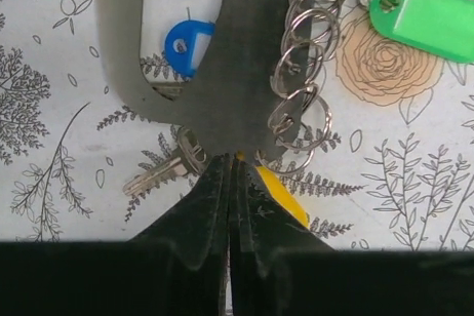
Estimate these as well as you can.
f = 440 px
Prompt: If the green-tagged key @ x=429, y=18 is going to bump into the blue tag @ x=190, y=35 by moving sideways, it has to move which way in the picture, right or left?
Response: Left.

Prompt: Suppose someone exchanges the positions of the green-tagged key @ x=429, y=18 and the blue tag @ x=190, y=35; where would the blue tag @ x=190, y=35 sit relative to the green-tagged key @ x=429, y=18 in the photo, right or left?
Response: Right.

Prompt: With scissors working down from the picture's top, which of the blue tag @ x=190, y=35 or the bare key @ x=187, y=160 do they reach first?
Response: The blue tag.

